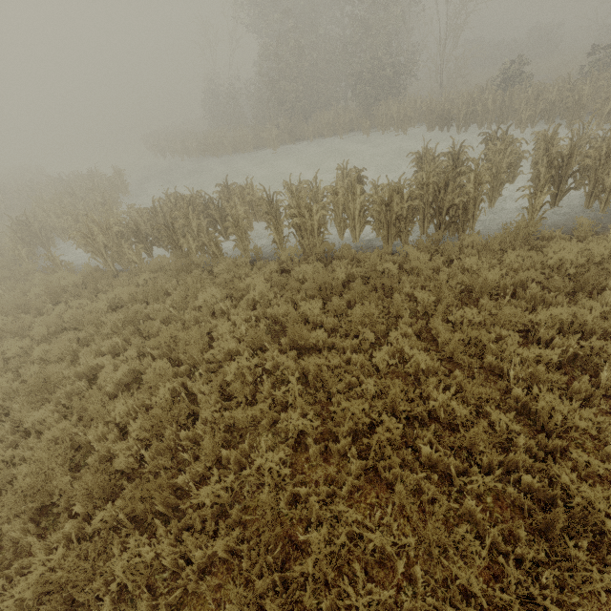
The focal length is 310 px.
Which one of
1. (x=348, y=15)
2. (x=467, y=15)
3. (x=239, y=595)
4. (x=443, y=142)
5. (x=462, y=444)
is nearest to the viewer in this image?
(x=239, y=595)

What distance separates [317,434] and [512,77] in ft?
80.0

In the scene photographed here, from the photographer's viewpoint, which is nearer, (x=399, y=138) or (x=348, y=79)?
(x=399, y=138)

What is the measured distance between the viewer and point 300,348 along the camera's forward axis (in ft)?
20.7

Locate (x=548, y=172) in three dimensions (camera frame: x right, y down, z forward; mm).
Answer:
(6723, -3685, 8453)

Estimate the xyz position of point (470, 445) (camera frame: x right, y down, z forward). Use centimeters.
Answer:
(222, 188, 412)

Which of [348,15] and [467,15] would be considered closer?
[467,15]

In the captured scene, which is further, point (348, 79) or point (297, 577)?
point (348, 79)

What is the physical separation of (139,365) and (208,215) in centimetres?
727

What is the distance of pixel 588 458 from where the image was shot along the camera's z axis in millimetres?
3502

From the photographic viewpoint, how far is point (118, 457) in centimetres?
500

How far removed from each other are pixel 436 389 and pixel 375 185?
23.1 feet

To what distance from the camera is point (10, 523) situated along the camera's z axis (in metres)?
4.60

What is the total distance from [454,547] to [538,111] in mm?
19449

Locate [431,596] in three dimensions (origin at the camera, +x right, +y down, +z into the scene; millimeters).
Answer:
(1307, 3003, 3156)

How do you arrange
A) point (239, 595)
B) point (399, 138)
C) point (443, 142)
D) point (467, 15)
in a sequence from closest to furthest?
point (239, 595), point (443, 142), point (399, 138), point (467, 15)

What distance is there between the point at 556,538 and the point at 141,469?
549 cm

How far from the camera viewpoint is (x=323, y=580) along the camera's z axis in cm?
335

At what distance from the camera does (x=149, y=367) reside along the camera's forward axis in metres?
6.12

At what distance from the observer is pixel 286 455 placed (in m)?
4.61

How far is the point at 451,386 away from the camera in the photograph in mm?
4805

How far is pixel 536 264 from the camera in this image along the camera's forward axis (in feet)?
21.0
